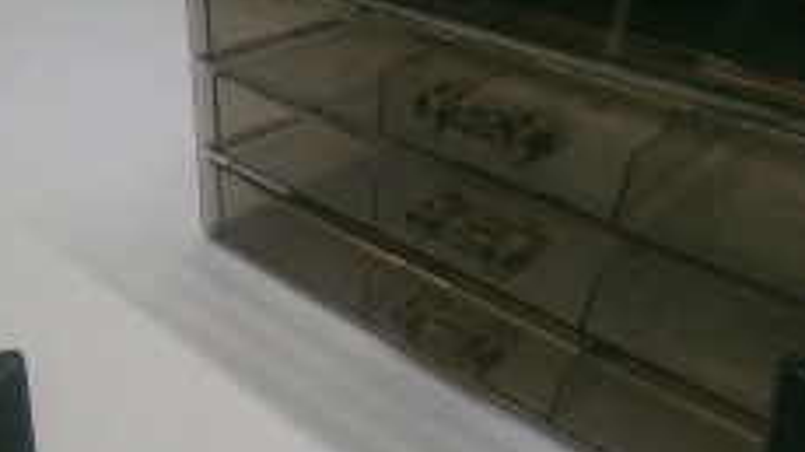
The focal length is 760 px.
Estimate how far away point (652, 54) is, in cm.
27.4
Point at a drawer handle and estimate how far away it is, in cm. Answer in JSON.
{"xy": [449, 222], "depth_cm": 21.0}
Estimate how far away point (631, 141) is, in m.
0.167
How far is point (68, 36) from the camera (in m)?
0.473
